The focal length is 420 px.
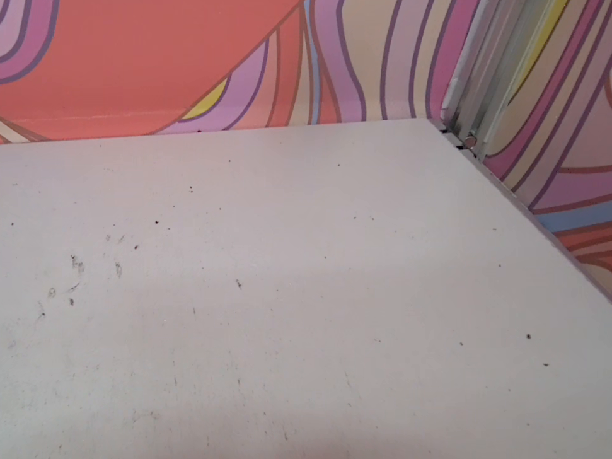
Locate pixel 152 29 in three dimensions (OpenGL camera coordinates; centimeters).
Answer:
(-13.4, 16.1, -36.3)

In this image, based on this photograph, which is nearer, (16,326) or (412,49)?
(16,326)

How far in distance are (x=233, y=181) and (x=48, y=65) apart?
198 mm

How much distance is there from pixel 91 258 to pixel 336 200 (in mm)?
179

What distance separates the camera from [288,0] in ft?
1.269

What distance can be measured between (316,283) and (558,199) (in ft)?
0.818

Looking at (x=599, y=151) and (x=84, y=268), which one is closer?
(x=84, y=268)

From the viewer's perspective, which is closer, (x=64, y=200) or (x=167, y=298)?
(x=167, y=298)

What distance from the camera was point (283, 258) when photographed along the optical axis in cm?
27.4

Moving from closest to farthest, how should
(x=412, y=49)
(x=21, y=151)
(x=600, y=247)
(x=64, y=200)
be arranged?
(x=64, y=200) → (x=21, y=151) → (x=600, y=247) → (x=412, y=49)

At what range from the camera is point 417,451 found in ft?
0.628

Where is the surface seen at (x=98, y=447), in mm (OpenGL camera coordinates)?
(-90, -89, -161)

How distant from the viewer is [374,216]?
320 mm

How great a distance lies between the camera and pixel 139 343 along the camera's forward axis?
206 millimetres

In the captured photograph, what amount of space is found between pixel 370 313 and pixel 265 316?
2.32 inches

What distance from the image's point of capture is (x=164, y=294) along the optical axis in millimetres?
234

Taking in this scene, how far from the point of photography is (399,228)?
1.025 feet

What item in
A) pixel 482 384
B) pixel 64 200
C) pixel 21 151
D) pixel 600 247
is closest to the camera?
pixel 482 384

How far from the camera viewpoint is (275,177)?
0.342 metres

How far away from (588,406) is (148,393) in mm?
205

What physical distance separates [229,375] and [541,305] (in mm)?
183

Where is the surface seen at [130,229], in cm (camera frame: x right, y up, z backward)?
(-12.1, 0.1, -27.4)

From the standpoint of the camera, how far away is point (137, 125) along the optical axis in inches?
15.66
